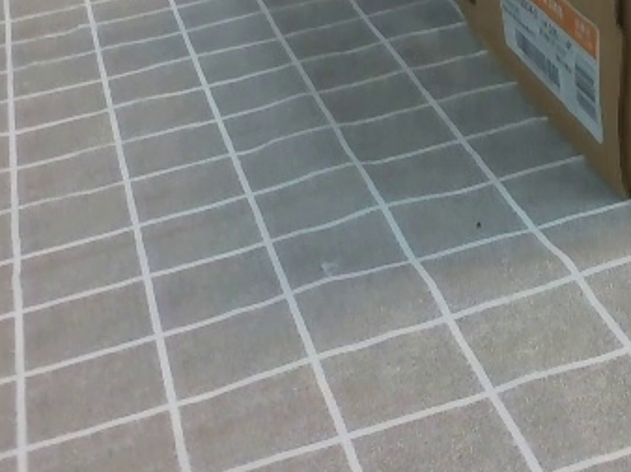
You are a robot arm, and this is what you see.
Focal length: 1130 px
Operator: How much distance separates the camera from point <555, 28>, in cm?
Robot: 45.3 cm
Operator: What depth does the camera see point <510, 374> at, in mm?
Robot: 361 mm
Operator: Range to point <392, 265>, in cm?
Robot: 41.9 cm
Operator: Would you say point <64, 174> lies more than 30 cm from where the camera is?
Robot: yes
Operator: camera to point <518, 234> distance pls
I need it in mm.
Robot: 423 mm
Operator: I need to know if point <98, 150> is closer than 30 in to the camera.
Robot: yes
